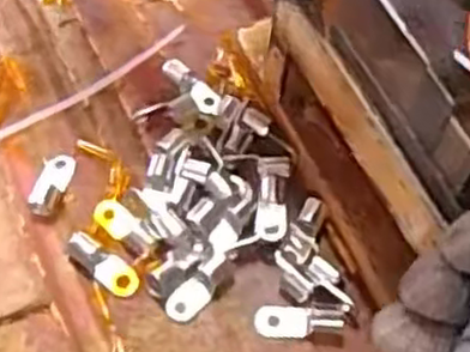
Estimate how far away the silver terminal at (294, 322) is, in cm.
33.1
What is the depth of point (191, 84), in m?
0.393
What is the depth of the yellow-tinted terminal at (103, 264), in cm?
34.1
